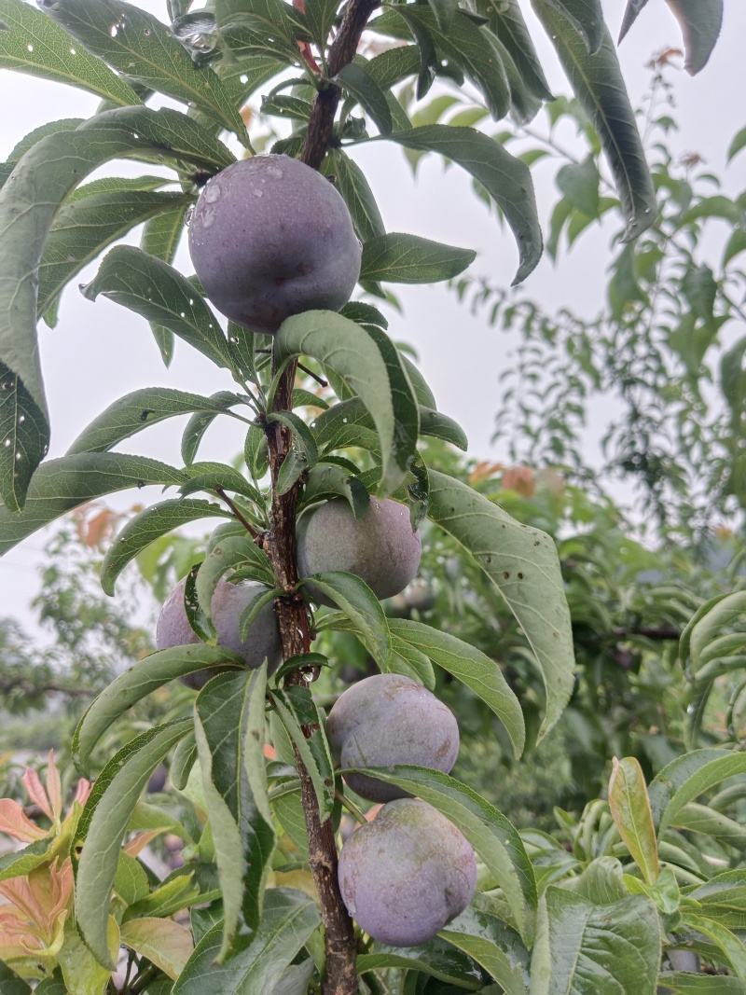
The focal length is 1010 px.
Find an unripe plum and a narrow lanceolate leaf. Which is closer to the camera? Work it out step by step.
Unripe plum: at (272, 242), depth ~ 32.3 cm
Narrow lanceolate leaf: at (236, 797), depth ~ 29.4 cm
Depths: 29.4 < 32.3
Closer to the camera: narrow lanceolate leaf
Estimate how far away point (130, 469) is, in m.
0.367
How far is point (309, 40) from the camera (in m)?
0.370
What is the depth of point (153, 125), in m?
0.341
